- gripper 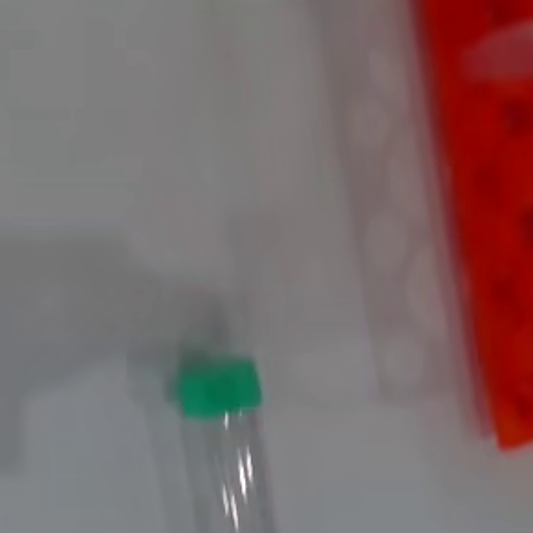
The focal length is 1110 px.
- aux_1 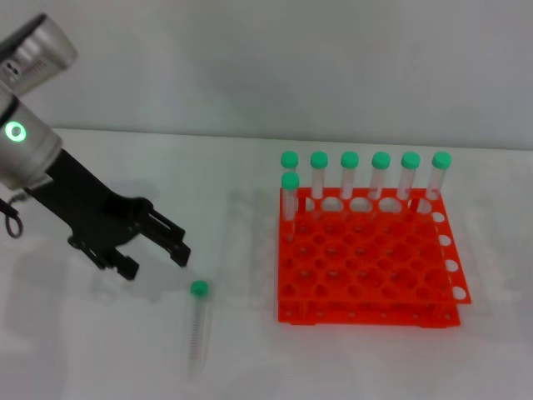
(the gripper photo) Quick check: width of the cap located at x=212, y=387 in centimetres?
approximately 2.1 cm
